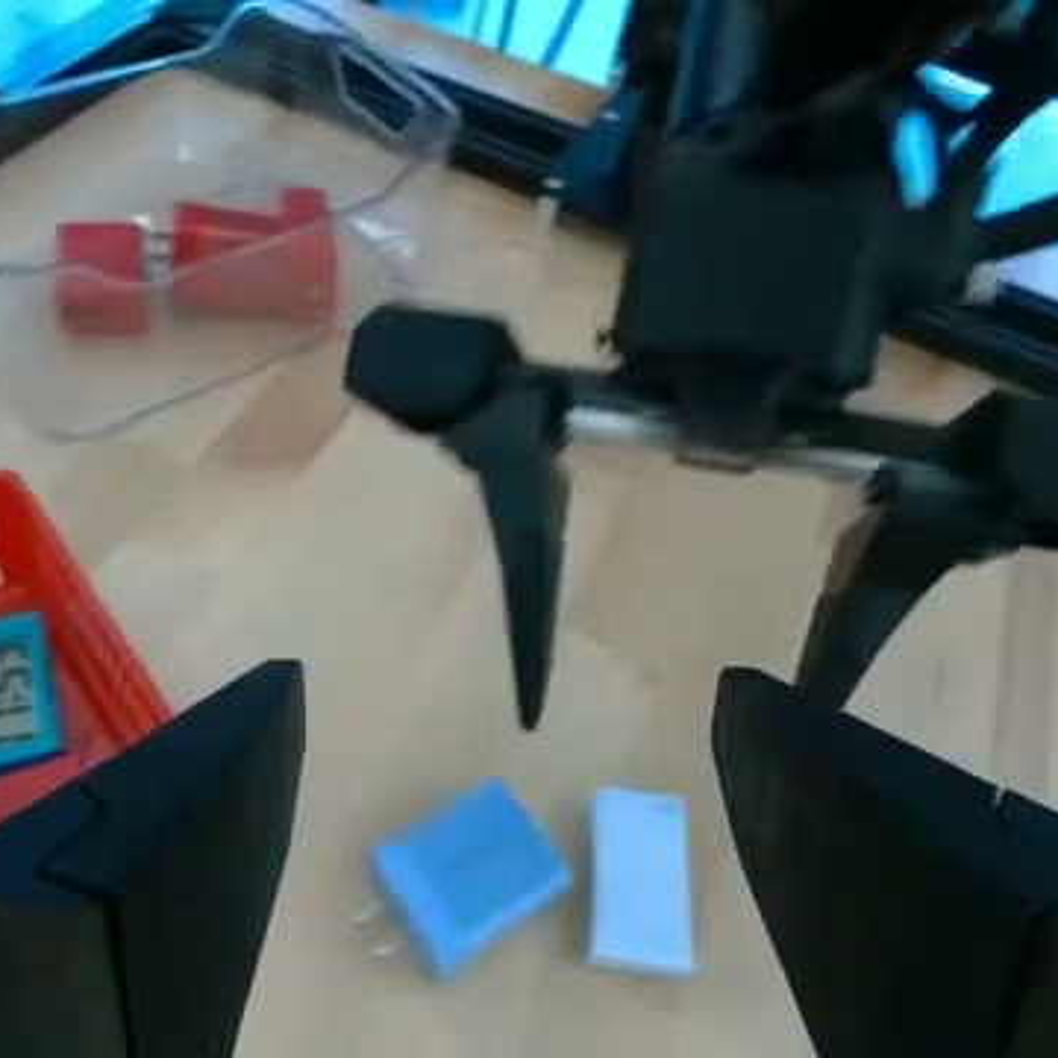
The width across the white rectangle seen at (x=642, y=880) works out to 3.7 centimeters.
Tip to tip, the white rectangle seen at (x=642, y=880) measures about 6.4 centimeters.
The pale-blue rectangle seen at (x=468, y=871) lies at roughly 32.2 centimeters from the camera.
